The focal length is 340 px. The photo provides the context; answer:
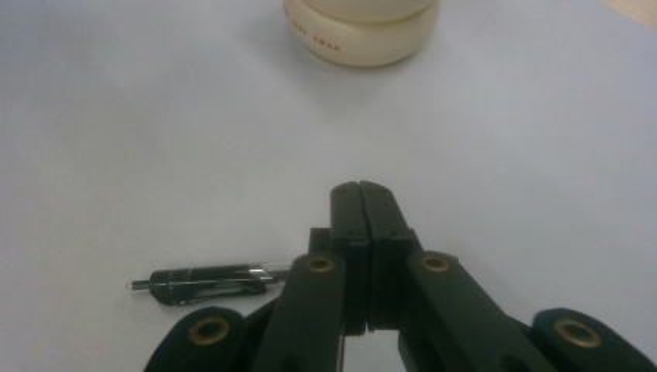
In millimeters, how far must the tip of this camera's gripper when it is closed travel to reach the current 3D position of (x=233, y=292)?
74

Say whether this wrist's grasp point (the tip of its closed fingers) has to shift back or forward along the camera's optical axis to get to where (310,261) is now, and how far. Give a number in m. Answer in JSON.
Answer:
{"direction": "back", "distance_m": 0.041}

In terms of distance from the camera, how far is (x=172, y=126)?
0.639ft

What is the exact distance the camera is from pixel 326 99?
207mm

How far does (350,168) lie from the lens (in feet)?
0.611

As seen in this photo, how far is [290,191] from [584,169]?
0.167 meters

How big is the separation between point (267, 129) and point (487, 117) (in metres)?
0.134

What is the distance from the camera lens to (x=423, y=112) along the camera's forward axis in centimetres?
20.6

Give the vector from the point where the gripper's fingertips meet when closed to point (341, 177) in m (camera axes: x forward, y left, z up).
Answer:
(0.071, 0.001, 0.011)

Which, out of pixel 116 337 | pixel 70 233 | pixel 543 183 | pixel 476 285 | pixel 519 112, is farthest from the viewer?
pixel 519 112

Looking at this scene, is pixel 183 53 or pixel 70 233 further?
pixel 183 53

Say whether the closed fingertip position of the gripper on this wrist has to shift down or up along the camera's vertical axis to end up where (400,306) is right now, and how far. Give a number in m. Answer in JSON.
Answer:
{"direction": "down", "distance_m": 0.020}

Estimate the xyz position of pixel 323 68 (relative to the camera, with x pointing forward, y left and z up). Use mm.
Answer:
(219, 3, 76)

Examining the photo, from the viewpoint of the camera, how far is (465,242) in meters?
0.168

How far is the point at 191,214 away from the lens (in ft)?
0.560

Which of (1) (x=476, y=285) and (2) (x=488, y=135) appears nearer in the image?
(1) (x=476, y=285)

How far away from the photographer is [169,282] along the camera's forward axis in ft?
0.479

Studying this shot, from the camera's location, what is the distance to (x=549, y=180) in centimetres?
18.6

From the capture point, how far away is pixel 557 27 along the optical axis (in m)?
0.247

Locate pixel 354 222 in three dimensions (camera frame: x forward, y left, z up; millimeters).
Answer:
(83, -6, -9)

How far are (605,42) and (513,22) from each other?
0.213ft

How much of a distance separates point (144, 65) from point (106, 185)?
0.283 feet

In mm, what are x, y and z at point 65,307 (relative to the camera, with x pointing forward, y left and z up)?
(149, 117, -54)

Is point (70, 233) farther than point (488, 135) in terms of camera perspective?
No

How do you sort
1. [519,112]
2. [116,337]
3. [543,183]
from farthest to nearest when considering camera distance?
[519,112]
[543,183]
[116,337]

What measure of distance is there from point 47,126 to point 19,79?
45mm

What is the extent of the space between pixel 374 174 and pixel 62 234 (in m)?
0.160
